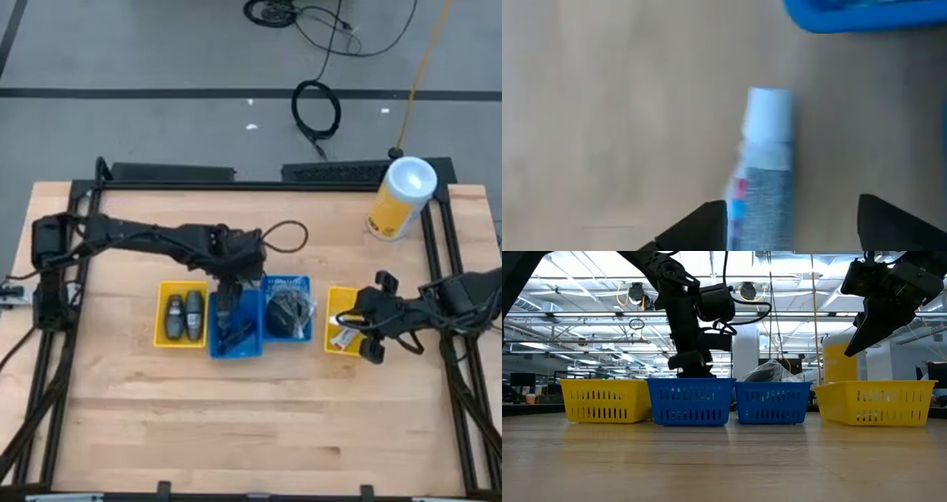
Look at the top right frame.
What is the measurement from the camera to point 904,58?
0.12 meters

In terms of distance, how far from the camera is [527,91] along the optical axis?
16.6 cm

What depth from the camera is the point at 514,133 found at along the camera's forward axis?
6.64 inches

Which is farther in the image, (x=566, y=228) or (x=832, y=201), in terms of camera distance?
(x=566, y=228)

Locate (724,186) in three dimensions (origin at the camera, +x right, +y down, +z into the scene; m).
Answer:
(0.000, 0.025, 0.142)

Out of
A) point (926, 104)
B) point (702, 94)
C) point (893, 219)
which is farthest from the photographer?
point (702, 94)

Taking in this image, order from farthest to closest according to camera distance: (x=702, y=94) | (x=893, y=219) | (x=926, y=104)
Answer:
(x=702, y=94), (x=926, y=104), (x=893, y=219)

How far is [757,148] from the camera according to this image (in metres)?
0.13

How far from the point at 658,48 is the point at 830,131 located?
77mm

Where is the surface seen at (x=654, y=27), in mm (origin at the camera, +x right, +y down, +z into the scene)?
(-28, -39, 149)

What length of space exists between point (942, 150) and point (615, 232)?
0.447 feet

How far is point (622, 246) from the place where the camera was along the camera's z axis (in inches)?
6.11

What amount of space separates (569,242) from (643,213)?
0.04m

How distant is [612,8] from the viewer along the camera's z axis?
154 millimetres

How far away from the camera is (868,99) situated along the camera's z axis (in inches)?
4.95

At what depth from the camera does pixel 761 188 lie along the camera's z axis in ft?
0.42

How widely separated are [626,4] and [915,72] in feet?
0.38

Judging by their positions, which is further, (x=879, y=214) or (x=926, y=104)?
(x=926, y=104)

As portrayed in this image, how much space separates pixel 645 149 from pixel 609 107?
0.078 ft

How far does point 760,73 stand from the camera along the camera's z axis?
0.449 ft

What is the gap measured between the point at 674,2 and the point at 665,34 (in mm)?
13

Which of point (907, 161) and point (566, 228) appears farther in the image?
point (566, 228)

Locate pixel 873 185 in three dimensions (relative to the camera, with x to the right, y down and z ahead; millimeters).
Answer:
(56, 22, 126)
